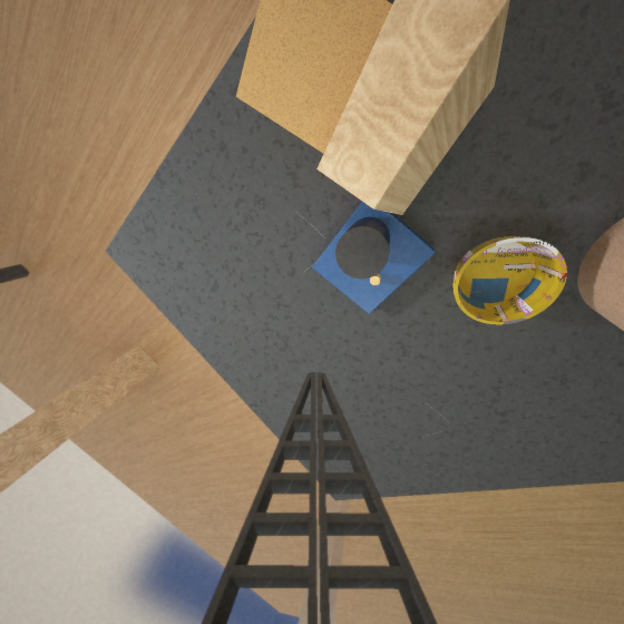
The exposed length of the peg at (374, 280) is 0.4 inches.
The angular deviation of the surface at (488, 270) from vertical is 90°.
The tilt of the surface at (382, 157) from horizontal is 17°.
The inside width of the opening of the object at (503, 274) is 2.6 inches.
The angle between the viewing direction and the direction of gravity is 32°.
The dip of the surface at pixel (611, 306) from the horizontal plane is 88°.
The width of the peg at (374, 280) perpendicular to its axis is 0.3 inches.
